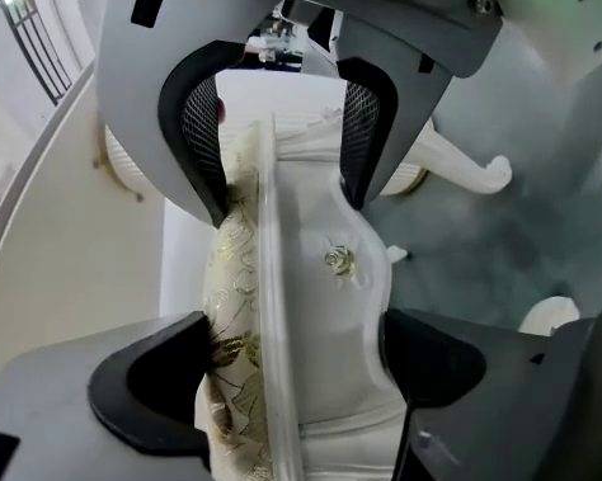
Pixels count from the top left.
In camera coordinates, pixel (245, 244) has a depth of 10.5 cm.
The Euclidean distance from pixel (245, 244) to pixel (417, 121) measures 10.3 cm.
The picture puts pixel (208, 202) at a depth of 9.6 cm.
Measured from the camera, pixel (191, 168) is 7.0 cm away.
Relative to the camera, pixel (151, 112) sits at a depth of 4.3 cm.
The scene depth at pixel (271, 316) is 9.4 cm.
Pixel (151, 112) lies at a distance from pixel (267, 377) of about 11.7 cm.
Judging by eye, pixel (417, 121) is 6.5 cm from the camera.
